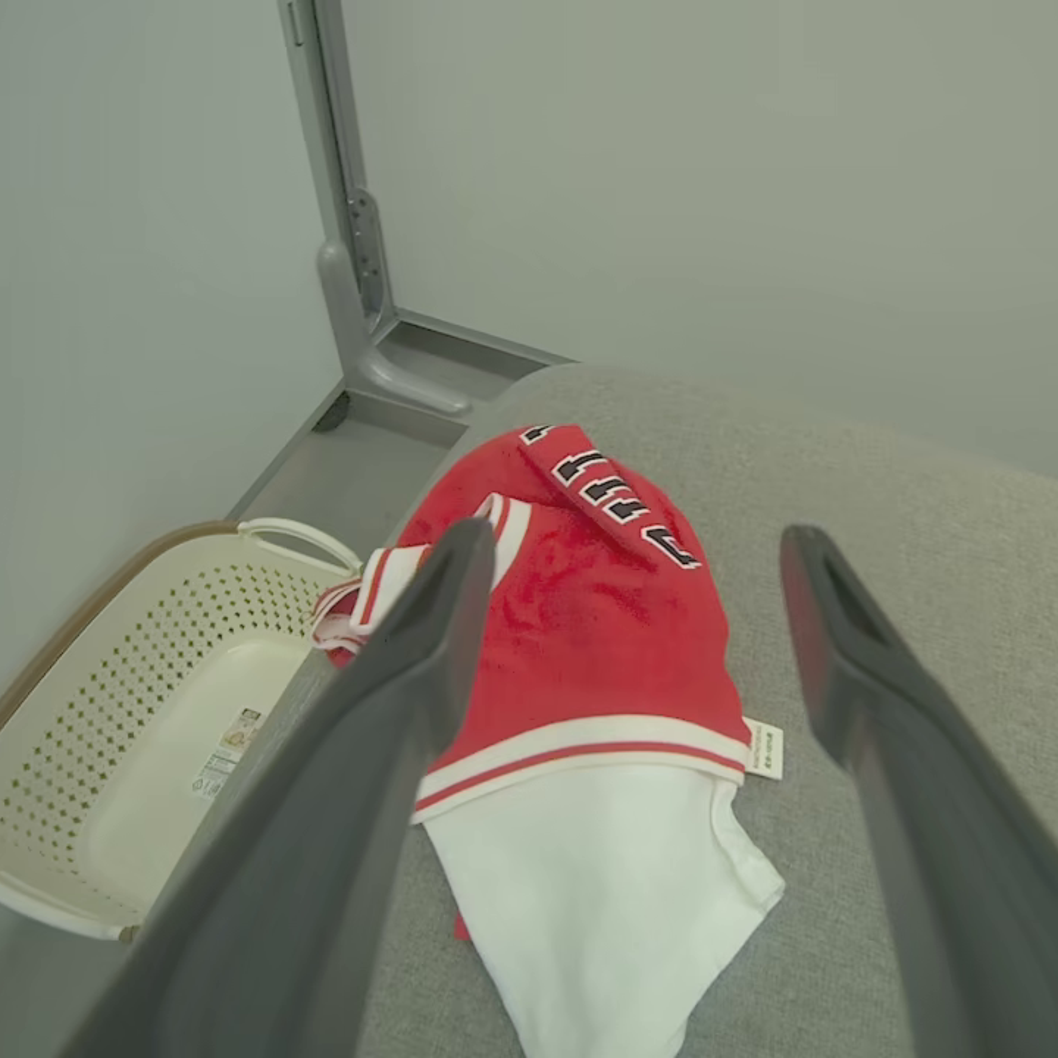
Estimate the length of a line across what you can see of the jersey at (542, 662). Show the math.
Actual span ≈ 25.0 cm
Endpoints: (448, 468), (703, 994)
Span in pixels = √((703 - 448)² + (994 - 468)²) = 585 px
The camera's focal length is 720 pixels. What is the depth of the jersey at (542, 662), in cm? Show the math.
Depth = focal length · actual span / span in pixels = 720 · 25.0 / 585 = 30.8 cm
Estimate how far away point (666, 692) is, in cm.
28.2
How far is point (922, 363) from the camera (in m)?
0.783
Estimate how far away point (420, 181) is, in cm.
80.9
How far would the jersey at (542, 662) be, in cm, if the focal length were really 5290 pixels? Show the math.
Depth = focal length · actual span / span in pixels = 5290 · 25.0 / 585 = 226.1 cm
